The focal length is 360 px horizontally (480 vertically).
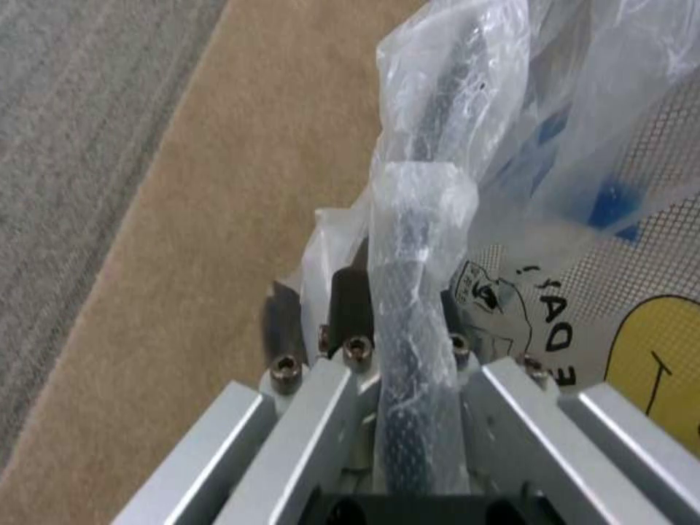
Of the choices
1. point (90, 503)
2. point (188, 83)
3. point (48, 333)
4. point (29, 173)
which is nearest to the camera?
point (90, 503)

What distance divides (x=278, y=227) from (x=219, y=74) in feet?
0.680

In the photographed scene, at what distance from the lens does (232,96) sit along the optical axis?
1.641 feet

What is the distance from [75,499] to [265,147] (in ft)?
1.157

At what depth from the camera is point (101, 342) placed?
0.370m

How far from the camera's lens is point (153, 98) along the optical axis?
1.601ft

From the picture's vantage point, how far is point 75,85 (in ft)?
1.553

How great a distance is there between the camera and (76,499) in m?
0.323

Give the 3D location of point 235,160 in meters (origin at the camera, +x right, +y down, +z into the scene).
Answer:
(-0.150, -0.102, 0.468)

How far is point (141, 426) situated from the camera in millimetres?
351

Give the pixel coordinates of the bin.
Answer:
(416,240)

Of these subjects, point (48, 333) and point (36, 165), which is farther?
point (36, 165)

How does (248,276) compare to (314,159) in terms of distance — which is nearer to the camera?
(248,276)

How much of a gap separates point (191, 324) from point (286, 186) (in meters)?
0.175

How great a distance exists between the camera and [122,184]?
441 mm

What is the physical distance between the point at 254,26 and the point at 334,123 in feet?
0.594

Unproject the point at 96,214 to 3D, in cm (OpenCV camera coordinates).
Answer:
(-30.5, -4.4, 42.4)

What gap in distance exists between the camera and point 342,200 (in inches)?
18.75
